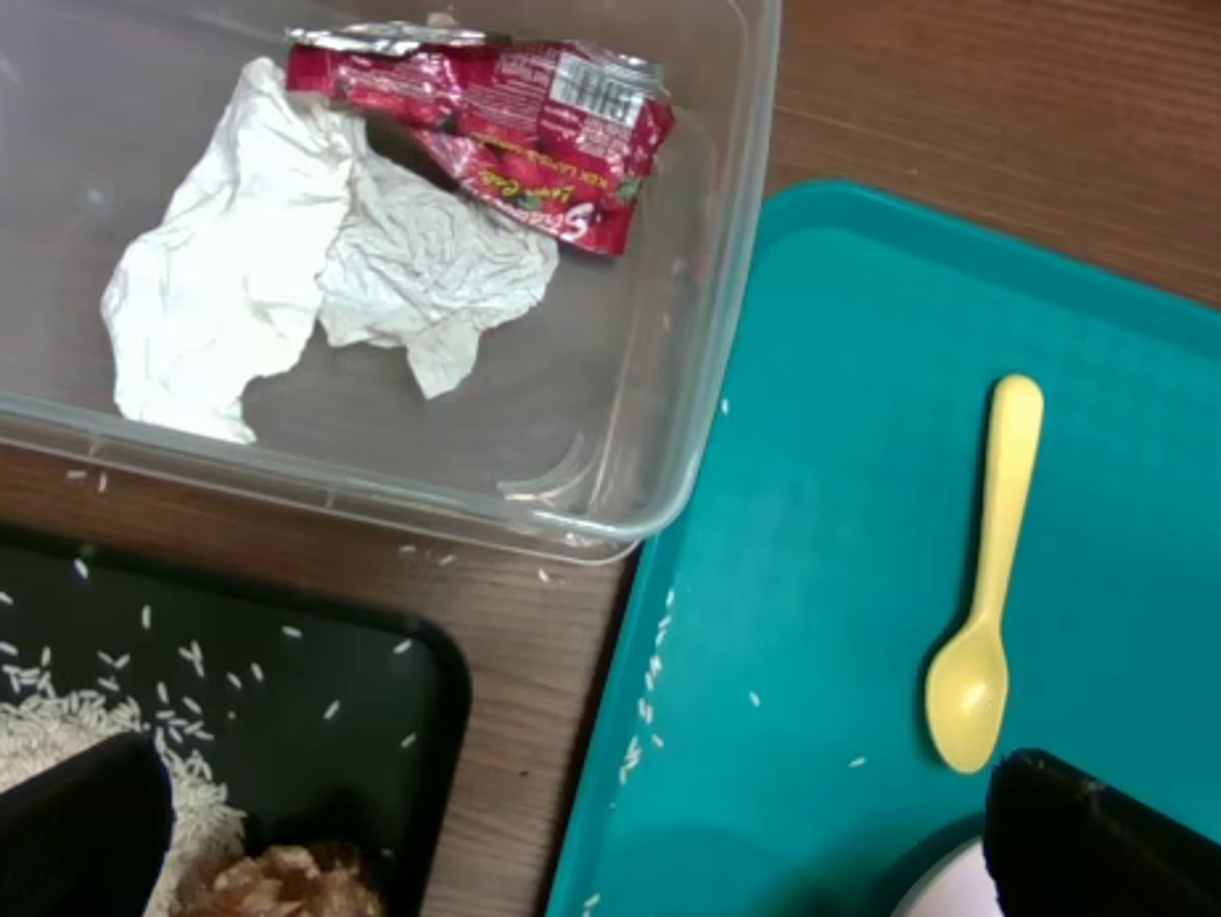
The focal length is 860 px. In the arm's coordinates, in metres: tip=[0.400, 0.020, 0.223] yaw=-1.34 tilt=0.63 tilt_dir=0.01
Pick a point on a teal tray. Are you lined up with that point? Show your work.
Teal tray: at (780, 817)
Where the gripper would land if lowered straight down: (480, 663)
Error right in the picture: about 0.114 m
Error up in the picture: about -0.058 m
Picture right, in the arm's axes = (cos(yaw), sin(yaw)) = (cos(-1.34), sin(-1.34)) = (0.229, -0.973)
Picture up, in the arm's axes = (-sin(yaw), cos(yaw)) = (0.973, 0.229)
Move = error right * picture right + error up * picture up = 0.114 * (0.229, -0.973) + (-0.058) * (0.973, 0.229) = (-0.030, -0.124) m
New position = tip + move = (0.400, 0.020) + (-0.030, -0.124) = (0.370, -0.104) m
Distance to move = sqrt((-0.030)^2 + (-0.124)^2) = 0.128 m
Lined up (within 0.02 m)? 0.128 >= 0.02, so no
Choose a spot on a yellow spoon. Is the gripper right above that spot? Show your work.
Yellow spoon: at (968, 664)
Where the gripper would land if lowered straight down: (480, 663)
Error right in the picture: about 0.186 m
Error up in the picture: about -0.001 m
Picture right, in the arm's axes = (cos(yaw), sin(yaw)) = (cos(-1.34), sin(-1.34)) = (0.229, -0.973)
Picture up, in the arm's axes = (-sin(yaw), cos(yaw)) = (0.973, 0.229)
Move = error right * picture right + error up * picture up = 0.186 * (0.229, -0.973) + (-0.001) * (0.973, 0.229) = (0.042, -0.181) m
New position = tip + move = (0.400, 0.020) + (0.042, -0.181) = (0.442, -0.161) m
Distance to move = sqrt(0.042^2 + (-0.181)^2) = 0.186 m
Lined up (within 0.02 m)? 0.186 >= 0.02, so no
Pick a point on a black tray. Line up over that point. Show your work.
Black tray: at (323, 778)
Where the gripper would land if lowered straight down: (480, 663)
Error right in the picture: about -0.054 m
Error up in the picture: about -0.040 m
Picture right, in the arm's axes = (cos(yaw), sin(yaw)) = (cos(-1.34), sin(-1.34)) = (0.229, -0.973)
Picture up, in the arm's axes = (-sin(yaw), cos(yaw)) = (0.973, 0.229)
Move = error right * picture right + error up * picture up = -0.054 * (0.229, -0.973) + (-0.040) * (0.973, 0.229) = (-0.051, 0.043) m
New position = tip + move = (0.400, 0.020) + (-0.051, 0.043) = (0.349, 0.063) m
Distance to move = sqrt((-0.051)^2 + 0.043^2) = 0.067 m
Lined up before the move (within 0.02 m)? 0.067 >= 0.02, so no
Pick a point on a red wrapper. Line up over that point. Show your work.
Red wrapper: at (540, 117)
Where the gripper would land if lowered straight down: (480, 663)
Error right in the picture: about 0.015 m
Error up in the picture: about 0.199 m
Picture right, in the arm's axes = (cos(yaw), sin(yaw)) = (cos(-1.34), sin(-1.34)) = (0.229, -0.973)
Picture up, in the arm's axes = (-sin(yaw), cos(yaw)) = (0.973, 0.229)
Move = error right * picture right + error up * picture up = 0.015 * (0.229, -0.973) + 0.199 * (0.973, 0.229) = (0.197, 0.031) m
New position = tip + move = (0.400, 0.020) + (0.197, 0.031) = (0.597, 0.051) m
Distance to move = sqrt(0.197^2 + 0.031^2) = 0.199 m
Lined up before the move (within 0.02 m)? 0.199 >= 0.02, so no
